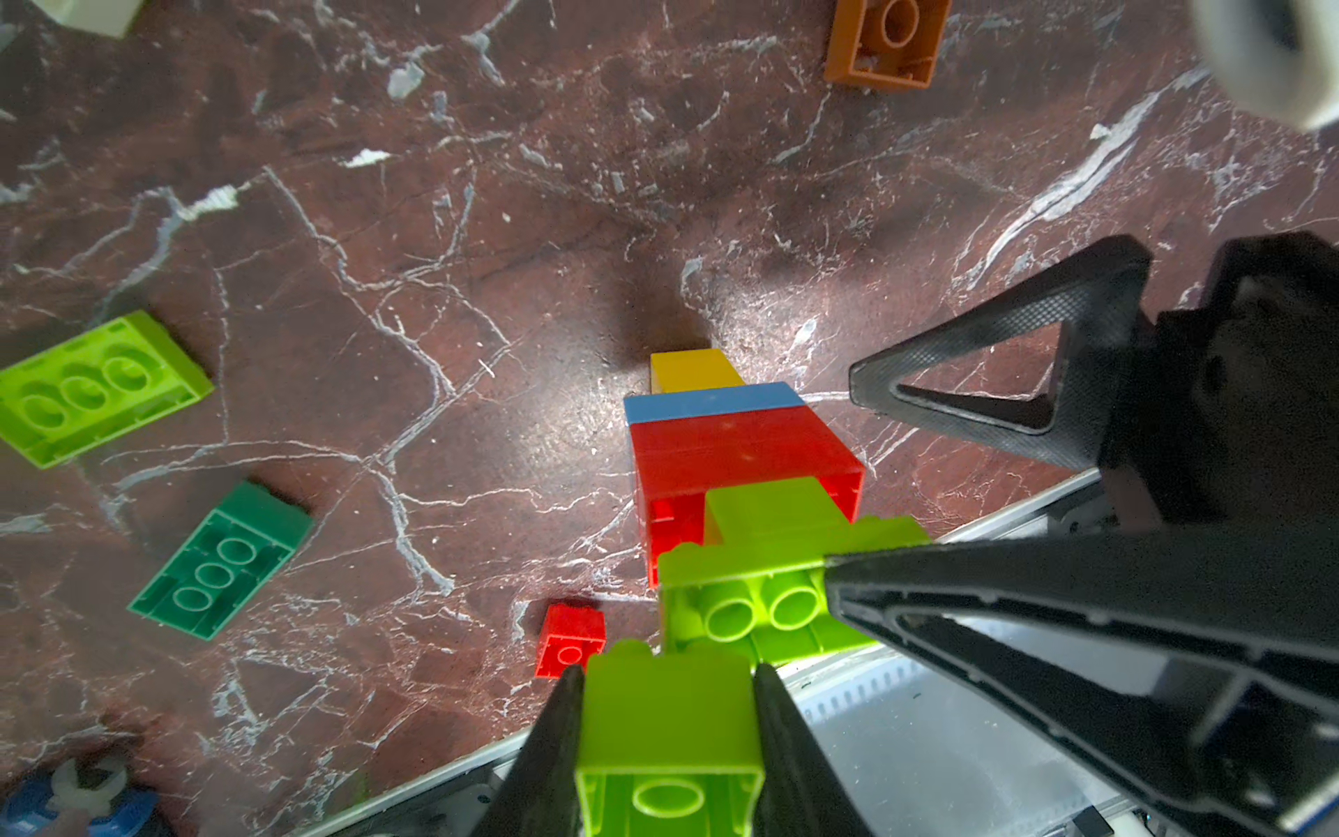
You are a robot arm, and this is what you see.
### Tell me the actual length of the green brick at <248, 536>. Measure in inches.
3

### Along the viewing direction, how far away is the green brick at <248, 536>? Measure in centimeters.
19

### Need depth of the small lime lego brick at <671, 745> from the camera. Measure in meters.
0.08

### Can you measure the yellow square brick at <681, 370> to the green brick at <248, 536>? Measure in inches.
7

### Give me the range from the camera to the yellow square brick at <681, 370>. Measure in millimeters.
193

